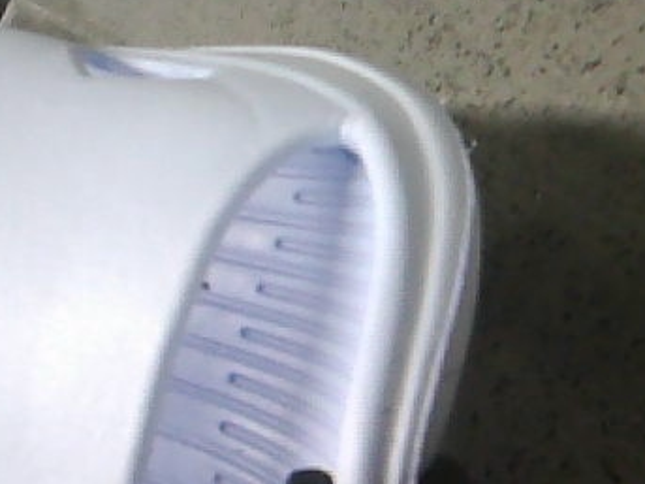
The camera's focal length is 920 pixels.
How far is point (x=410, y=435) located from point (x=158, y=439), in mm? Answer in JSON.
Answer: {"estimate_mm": 48}
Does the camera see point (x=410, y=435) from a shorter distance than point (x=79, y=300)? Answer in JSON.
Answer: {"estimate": true}
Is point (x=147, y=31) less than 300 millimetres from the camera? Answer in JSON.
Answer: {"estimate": false}
